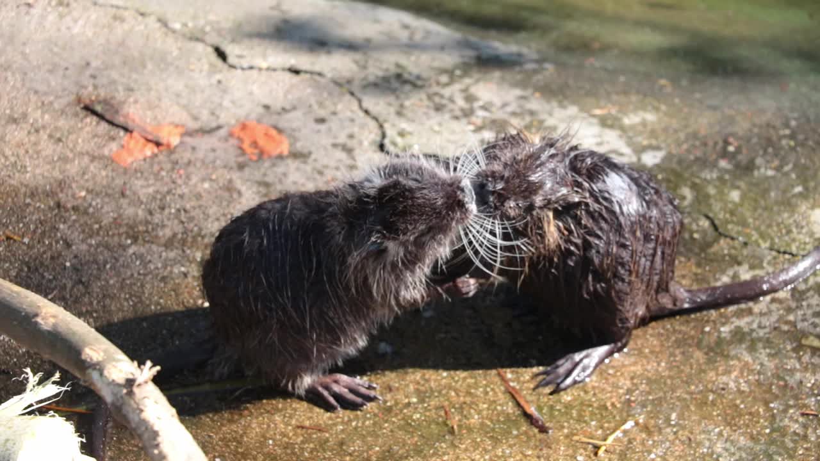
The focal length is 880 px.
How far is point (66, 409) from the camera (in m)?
2.760
